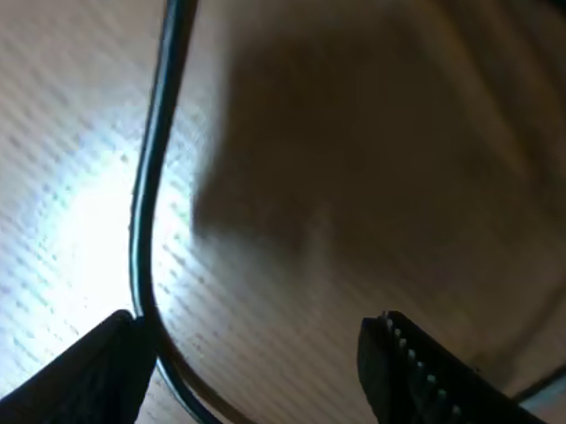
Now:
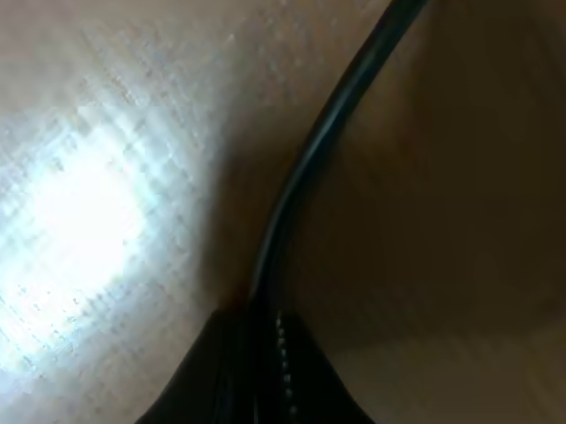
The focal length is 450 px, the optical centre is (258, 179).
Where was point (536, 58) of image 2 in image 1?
[491, 174]
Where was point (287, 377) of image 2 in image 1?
on the gripper
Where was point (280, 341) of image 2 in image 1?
on the gripper
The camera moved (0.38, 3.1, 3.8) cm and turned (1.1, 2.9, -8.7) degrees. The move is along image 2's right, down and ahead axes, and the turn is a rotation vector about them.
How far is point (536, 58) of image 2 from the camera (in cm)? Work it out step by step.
Match in image 1: (491, 174)
Lens distortion: small
Without the rotation = (491, 174) rotated by (-1.1, -2.9, 8.7) degrees = (461, 215)
Disparity in y = 215 - 58 = 157 px
Pixels from centre = 215 - 179 = 36 px
Depth = (focal length × move down - pixels from centre × move ahead) / disparity = (450 × 3.1 - 36 × 3.8) / 157 = (1395 - 136.8) / 157 = 1258.2 / 157 = 8.0 cm
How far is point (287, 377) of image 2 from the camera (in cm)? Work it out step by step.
Match in image 1: it moves with the camera, so can't triangulate
Depth by eye ≈ 6.5 cm
